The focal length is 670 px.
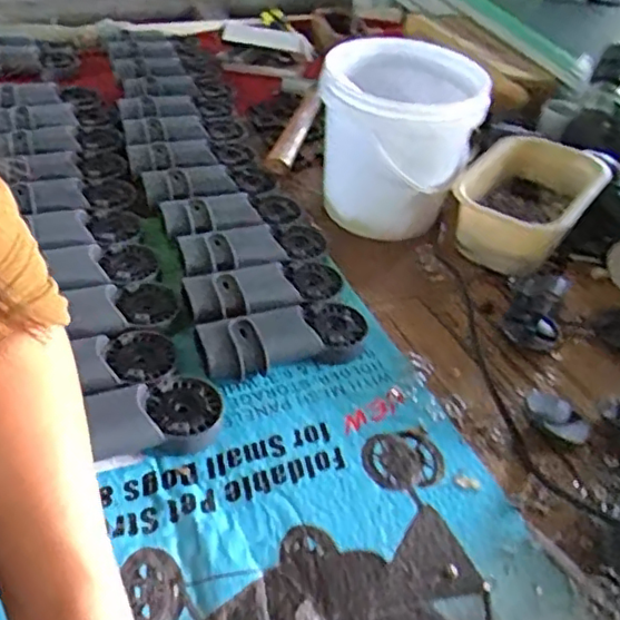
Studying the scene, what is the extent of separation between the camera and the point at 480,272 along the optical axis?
0.767 m

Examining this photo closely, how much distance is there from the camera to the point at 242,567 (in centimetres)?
47.5

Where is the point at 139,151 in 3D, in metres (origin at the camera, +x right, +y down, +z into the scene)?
(-0.214, -0.199, 0.834)

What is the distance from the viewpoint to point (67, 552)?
0.269 meters

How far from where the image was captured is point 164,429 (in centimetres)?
52.5

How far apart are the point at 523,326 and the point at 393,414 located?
0.618 ft

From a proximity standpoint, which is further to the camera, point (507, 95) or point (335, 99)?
point (507, 95)

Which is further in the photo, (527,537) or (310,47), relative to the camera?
(310,47)

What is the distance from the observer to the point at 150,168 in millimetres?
802

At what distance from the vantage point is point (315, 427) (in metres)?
0.579

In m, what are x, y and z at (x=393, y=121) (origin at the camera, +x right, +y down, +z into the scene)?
(0.085, -0.192, 0.685)

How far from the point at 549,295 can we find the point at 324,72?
13.18 inches

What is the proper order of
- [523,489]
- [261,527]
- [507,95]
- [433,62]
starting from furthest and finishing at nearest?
[507,95] > [433,62] > [523,489] > [261,527]

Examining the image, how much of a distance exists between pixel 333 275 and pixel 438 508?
27.5 cm

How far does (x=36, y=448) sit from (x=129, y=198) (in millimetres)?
520

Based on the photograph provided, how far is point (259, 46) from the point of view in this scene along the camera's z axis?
3.516ft

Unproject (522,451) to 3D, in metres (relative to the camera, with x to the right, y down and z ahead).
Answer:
(0.181, 0.120, 0.580)

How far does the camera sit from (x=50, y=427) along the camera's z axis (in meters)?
0.301

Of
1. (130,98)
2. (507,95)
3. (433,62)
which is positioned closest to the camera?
(433,62)

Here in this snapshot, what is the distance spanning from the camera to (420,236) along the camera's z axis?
77.7 cm

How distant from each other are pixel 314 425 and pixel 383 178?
0.285m

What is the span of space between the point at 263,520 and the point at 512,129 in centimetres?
67.6

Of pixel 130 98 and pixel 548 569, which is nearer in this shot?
pixel 548 569
